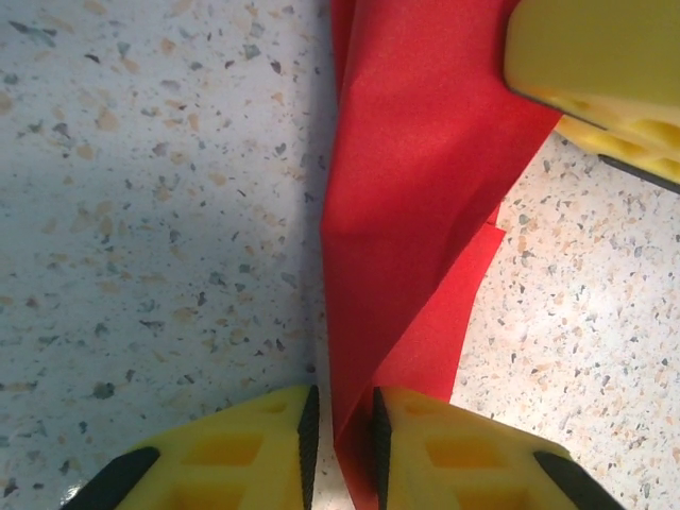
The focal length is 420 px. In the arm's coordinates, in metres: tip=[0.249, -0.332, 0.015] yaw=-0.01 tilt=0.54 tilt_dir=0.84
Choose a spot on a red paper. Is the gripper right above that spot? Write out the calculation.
Red paper: at (436, 140)
Going straight down, the gripper lands at: (345, 406)
Error right in the picture ≈ 0.015 m
Error up in the picture ≈ 0.058 m
Picture right, in the arm's axes = (cos(yaw), sin(yaw)) = (cos(-0.01), sin(-0.01)) = (1.000, -0.010)
Picture up, in the arm's axes = (-sin(yaw), cos(yaw)) = (0.010, 1.000)
Move = error right · picture right + error up · picture up = 0.015 · (1.000, -0.010) + 0.058 · (0.010, 1.000) = (0.016, 0.058) m
Goal = tip + move = (0.249, -0.332) + (0.016, 0.058) = (0.265, -0.274) m
Length of the move = √(0.016² + 0.058²) = 0.060 m
Lined up (within 0.02 m)? 0.060 ≥ 0.02, so no
